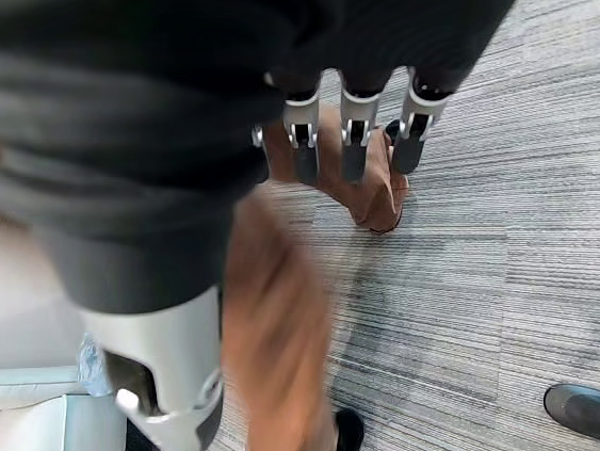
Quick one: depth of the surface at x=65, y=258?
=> Approx. 6.2 centimetres.
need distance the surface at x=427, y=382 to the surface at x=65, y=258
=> Approx. 62.9 centimetres.
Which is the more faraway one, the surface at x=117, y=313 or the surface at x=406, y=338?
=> The surface at x=406, y=338.
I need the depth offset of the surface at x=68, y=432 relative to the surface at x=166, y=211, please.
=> Approx. 68.2 centimetres.
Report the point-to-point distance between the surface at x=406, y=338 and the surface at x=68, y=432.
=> Approx. 80.3 centimetres.
